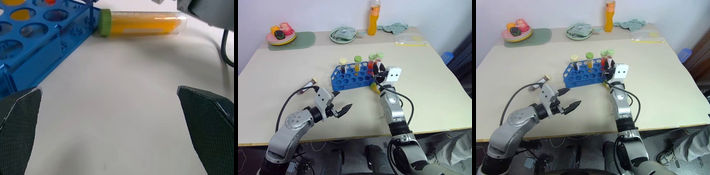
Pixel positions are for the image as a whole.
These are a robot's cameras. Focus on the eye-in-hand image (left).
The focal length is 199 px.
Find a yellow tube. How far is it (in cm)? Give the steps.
Position in the image: (141, 23)
Endpoints: (98, 23), (185, 23)
Apparent size = 185 − 98 = 87 px
True size ≈ 11.8 cm
Depth = focal length × true size ÷ apparent size = 199 × 11.8 ÷ 87 = 27.0 cm
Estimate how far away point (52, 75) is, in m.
0.22
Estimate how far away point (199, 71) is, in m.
0.23
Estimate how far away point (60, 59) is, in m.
0.23
